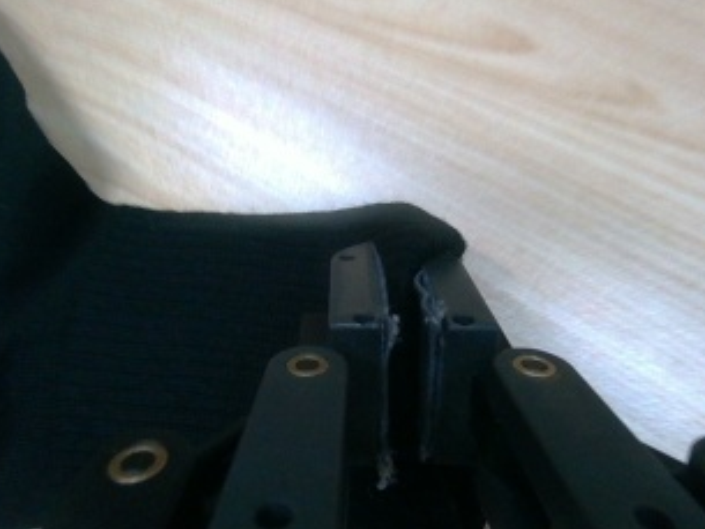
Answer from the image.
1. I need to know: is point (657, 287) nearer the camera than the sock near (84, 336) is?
No
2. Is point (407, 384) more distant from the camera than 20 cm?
No
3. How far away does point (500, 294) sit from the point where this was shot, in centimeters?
12.5
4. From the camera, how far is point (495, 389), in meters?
0.069
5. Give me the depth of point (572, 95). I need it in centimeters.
14.5
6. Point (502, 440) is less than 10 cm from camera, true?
Yes
